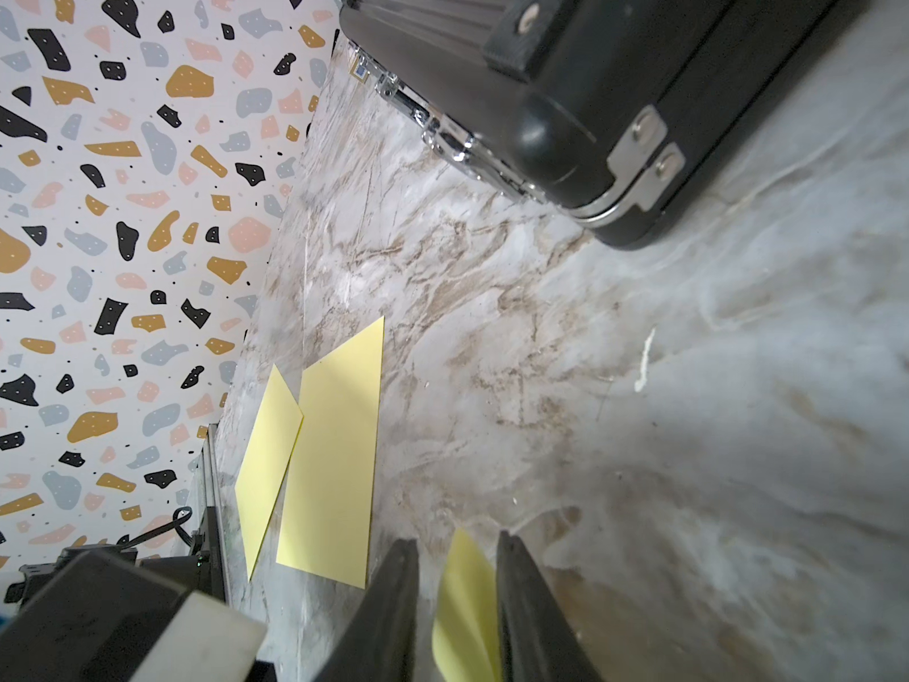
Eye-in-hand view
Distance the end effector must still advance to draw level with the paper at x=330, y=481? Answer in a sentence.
Along the tool axis, the paper at x=330, y=481 sits beyond the tool tip by 12.7cm.
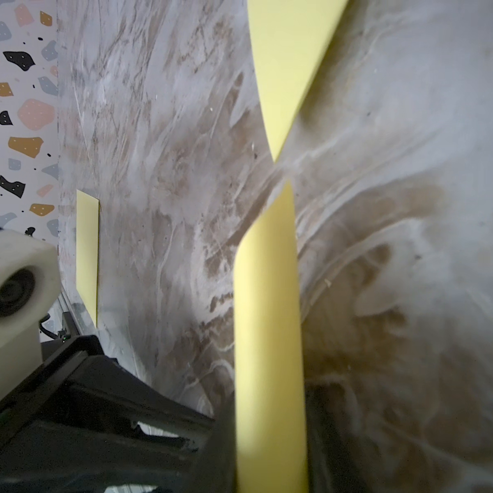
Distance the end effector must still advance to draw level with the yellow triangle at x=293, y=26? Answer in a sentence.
Along the tool axis, the yellow triangle at x=293, y=26 sits beyond the tool tip by 3.3cm.
